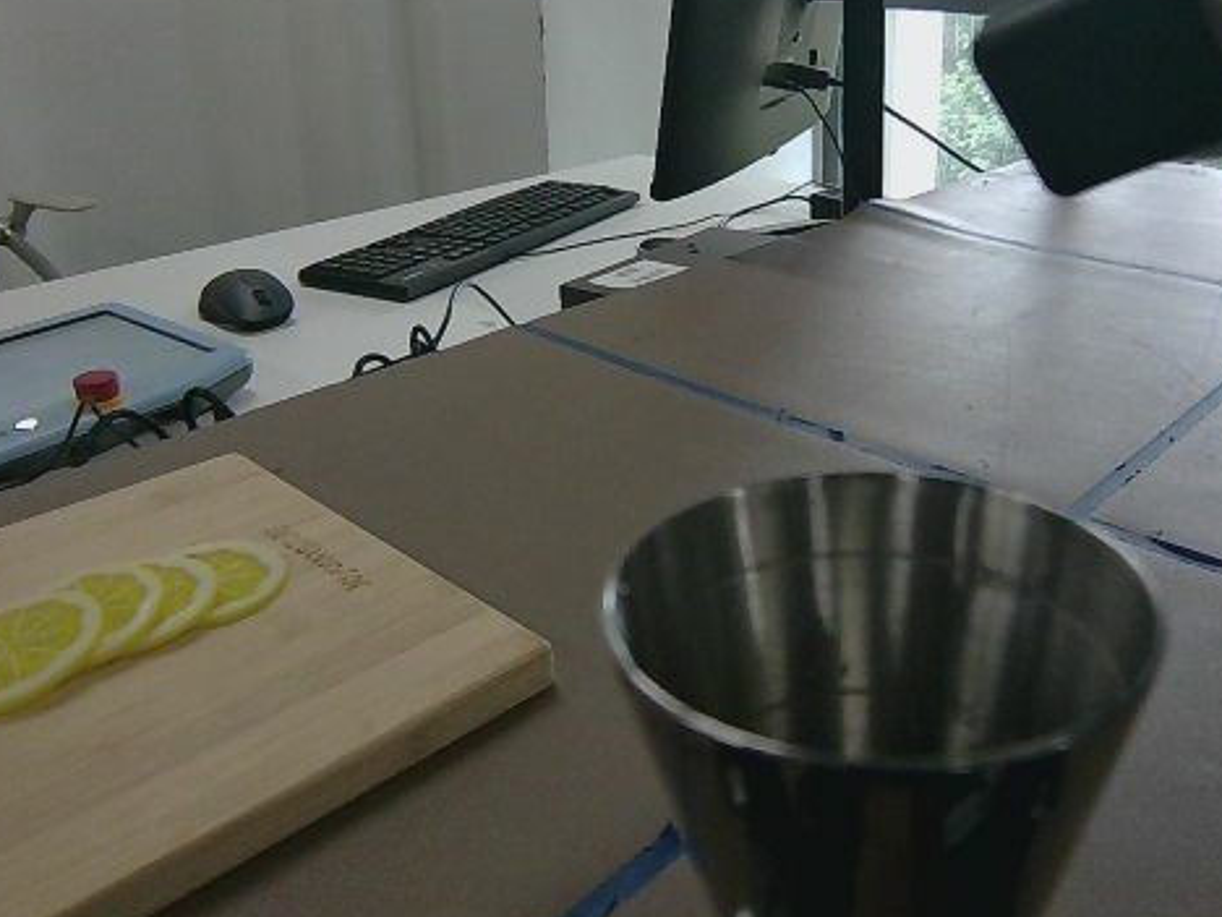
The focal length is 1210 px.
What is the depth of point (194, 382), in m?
0.896
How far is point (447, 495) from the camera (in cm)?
58.1
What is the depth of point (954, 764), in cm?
14.9
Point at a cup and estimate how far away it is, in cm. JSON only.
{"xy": [925, 779], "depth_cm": 14.8}
